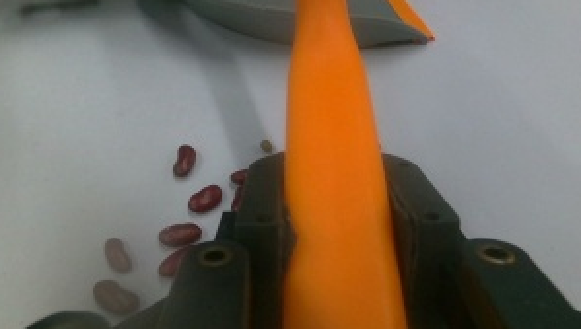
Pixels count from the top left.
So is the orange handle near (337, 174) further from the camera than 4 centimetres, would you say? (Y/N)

Y

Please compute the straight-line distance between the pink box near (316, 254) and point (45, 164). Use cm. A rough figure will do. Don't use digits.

can't see any pink box

